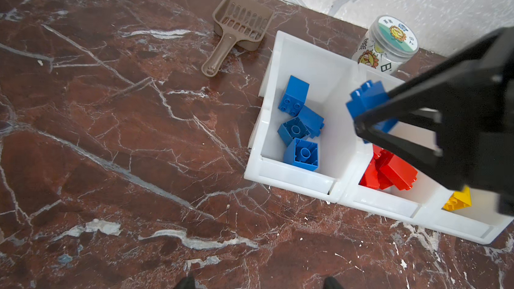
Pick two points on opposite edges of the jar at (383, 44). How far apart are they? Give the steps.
True size ~ 8.0 cm
Opposite edges: (365, 33), (408, 60)
Size in pixels = sqrt((408 - 365)**2 + (60 - 33)**2) = 51 px
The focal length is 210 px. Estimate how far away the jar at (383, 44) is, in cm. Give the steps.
Depth = focal length * true size / size in pixels = 210 * 8.0 / 51 = 32.9 cm
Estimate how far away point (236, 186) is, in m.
0.260
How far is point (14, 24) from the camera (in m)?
0.264
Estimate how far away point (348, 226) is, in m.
0.280
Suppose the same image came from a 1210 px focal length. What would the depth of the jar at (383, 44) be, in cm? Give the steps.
Depth = focal length * true size / size in pixels = 1210 * 8.0 / 51 = 189.8 cm
